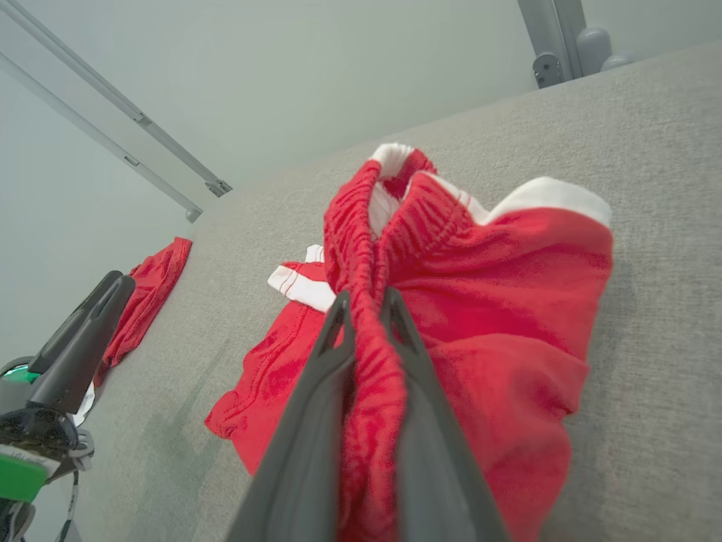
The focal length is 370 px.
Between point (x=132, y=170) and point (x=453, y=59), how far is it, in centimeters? 88.9 centimetres.
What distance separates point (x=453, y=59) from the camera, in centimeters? 57.6 centimetres.
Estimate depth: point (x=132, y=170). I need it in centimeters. 100.4 centimetres.
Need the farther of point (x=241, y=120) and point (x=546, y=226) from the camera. Point (x=241, y=120).
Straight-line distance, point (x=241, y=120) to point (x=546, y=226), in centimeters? 91.0 centimetres.
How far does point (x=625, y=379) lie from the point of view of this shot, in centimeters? 14.4 centimetres.
